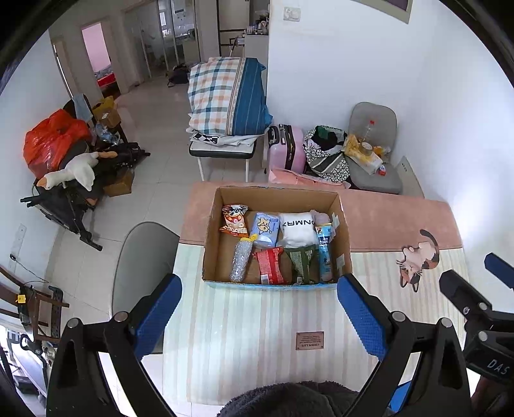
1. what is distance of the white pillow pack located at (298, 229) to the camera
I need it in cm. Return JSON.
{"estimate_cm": 49.6}
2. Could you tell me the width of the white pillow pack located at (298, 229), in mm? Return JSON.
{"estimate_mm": 86}
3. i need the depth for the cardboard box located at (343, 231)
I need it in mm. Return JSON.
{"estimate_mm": 460}
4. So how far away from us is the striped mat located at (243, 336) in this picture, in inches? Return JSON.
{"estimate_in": 16.5}
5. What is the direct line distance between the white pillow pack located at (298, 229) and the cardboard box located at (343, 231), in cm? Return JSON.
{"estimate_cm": 11.7}
